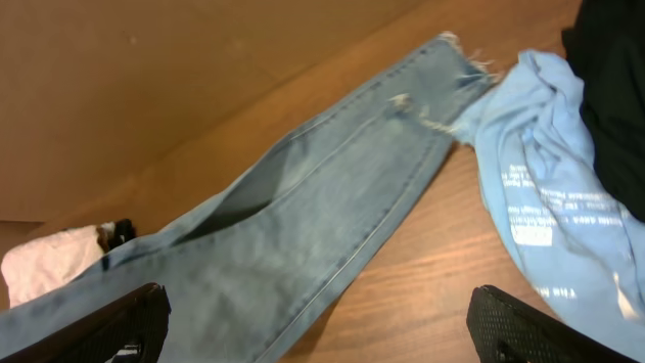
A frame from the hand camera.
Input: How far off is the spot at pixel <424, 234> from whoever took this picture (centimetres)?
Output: About 43.6 centimetres.
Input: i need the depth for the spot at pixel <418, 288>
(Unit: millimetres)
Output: 422 millimetres or so.
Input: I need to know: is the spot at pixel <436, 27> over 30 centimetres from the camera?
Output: yes
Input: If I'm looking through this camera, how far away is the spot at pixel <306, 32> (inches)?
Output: The depth is 21.0 inches.
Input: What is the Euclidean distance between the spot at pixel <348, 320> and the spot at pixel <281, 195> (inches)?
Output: Around 8.4 inches, point to point.
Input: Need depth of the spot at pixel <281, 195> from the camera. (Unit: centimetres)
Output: Depth: 54.2 centimetres.
